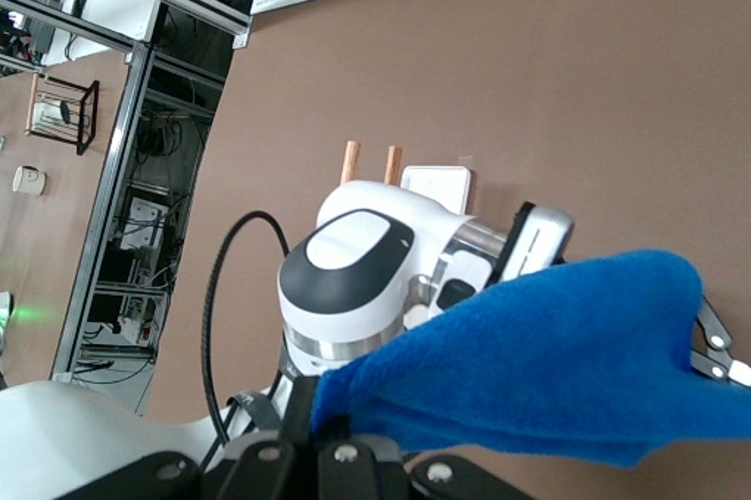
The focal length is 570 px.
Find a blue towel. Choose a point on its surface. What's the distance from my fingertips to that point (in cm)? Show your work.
Where the fingertips would meet: at (325, 412), depth ≈ 16.4 cm
Blue towel: at (563, 361), depth ≈ 19.5 cm
Ahead = object depth - fingertip depth = 19.5 - 16.4 = 3.1 cm
Right of the fingertips ≈ 8.0 cm
Down from the fingertips ≈ -0.6 cm
Total distance = sqrt(ahead^2 + right^2 + down^2) = sqrt(3.1^2 + 8.0^2 + (-0.6)^2) = 8.6 cm
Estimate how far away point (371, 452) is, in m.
0.120
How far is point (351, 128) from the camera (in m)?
0.866
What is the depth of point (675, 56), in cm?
53.9
